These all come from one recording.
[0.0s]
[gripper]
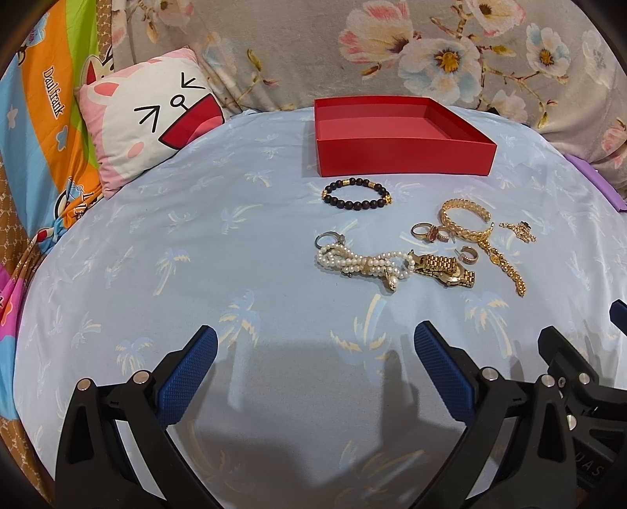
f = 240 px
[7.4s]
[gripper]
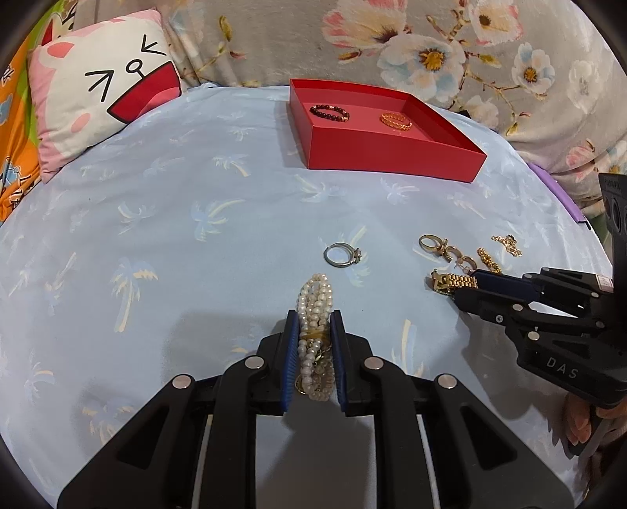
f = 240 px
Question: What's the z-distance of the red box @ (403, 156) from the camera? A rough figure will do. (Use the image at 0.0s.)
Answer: About 252 millimeters

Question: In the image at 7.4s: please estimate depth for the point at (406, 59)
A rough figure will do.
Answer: About 394 millimeters

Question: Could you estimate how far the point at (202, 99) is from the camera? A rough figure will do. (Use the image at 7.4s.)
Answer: About 365 millimeters

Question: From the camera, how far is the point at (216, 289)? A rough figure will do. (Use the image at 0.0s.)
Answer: About 172 millimeters

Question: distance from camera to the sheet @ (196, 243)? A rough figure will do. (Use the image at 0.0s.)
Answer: About 214 millimeters

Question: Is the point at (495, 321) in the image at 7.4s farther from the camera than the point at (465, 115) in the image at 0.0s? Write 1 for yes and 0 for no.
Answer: 0

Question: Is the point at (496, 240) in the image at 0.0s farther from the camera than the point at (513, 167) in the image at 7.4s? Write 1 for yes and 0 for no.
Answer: 0

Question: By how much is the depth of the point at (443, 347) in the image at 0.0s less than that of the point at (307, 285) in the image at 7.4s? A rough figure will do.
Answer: 56 millimeters

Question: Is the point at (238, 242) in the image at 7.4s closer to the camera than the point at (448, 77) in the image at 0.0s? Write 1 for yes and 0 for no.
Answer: 1

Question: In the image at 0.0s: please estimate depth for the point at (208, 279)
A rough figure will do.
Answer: About 180 millimeters

